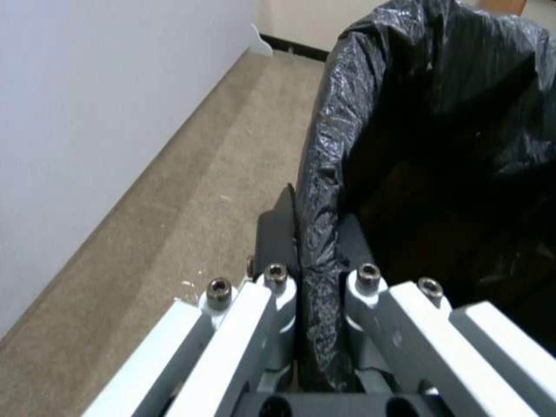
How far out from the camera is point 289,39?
157.5cm

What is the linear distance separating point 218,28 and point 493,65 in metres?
1.072

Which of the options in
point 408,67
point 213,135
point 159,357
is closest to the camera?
point 159,357

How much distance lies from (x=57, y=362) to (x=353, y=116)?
1.764ft

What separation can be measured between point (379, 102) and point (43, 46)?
1.663ft

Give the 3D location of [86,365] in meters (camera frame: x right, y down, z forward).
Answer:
(-0.303, 0.187, 0.441)

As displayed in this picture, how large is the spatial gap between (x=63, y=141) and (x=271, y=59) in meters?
1.160

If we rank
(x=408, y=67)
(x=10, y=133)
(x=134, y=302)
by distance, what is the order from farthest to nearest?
(x=134, y=302) > (x=10, y=133) > (x=408, y=67)

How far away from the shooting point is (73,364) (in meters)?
0.439

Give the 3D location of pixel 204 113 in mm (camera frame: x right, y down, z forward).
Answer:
(-262, -257, 1016)

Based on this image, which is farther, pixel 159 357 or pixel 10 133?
pixel 10 133

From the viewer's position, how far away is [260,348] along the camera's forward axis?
78mm

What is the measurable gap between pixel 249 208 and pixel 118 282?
1.051 feet

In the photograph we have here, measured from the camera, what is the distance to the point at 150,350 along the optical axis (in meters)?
0.069

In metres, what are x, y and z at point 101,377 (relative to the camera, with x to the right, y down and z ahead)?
(-0.274, 0.198, 0.434)

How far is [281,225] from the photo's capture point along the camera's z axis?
0.375 feet

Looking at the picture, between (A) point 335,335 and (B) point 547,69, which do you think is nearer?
(A) point 335,335

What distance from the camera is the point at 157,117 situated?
0.749 metres

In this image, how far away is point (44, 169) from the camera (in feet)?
1.476

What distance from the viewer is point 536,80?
145mm

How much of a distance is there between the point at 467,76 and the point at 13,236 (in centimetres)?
57.0

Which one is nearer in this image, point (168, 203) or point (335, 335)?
point (335, 335)

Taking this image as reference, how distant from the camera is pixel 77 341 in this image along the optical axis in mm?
461
